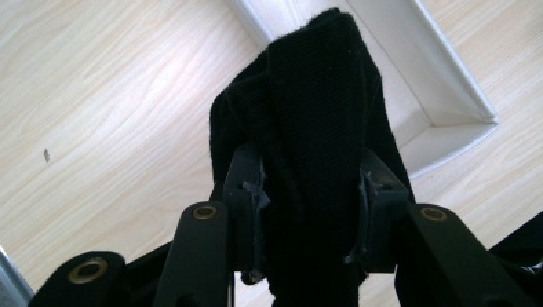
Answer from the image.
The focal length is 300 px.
The dark knit fabric seen at <314, 124> is how far from the camera?
A: 8.4 cm B: 4.9 cm
A: 8.4 cm
Is the camera more than 40 cm away from the box seen at <425, 90>?
A: No B: Yes
A: No
What's the distance between the dark knit fabric seen at <314, 124> and the box seen at <425, 90>?
A: 11.3 cm B: 23.8 cm C: 5.4 cm
B: 23.8 cm
For the surface at <336, 274> and the surface at <422, 244>, which is farther from the camera?
A: the surface at <422, 244> B: the surface at <336, 274>
B: the surface at <336, 274>
What's the range from the camera to the surface at <321, 147>?
A: 16.0 cm B: 4.4 cm C: 30.5 cm D: 8.4 cm
D: 8.4 cm
the depth at the surface at <189, 161>?
A: 8.1 cm B: 33.5 cm C: 20.9 cm D: 13.0 cm
B: 33.5 cm
